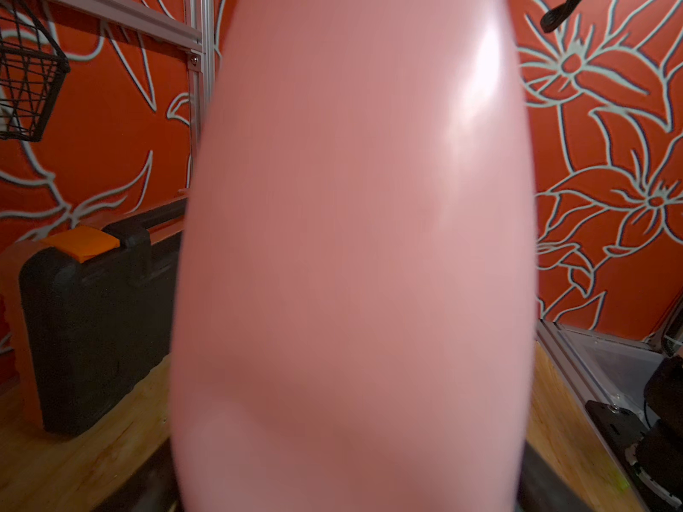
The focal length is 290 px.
Q: how far is it the surface at (626, 334) to the surface at (546, 273)
(Unit: mm) Roughly is fine.
A: 224 mm
Q: how far behind the surface at (117, 231), depth-wise, is the surface at (546, 273)? (Unit: mm) Roughly is fine.
A: 314 mm
Q: What is the distance between the surface at (650, 133) and the surface at (19, 365), measured point to point? (Unit: mm) Roughly is fine.
A: 860 mm
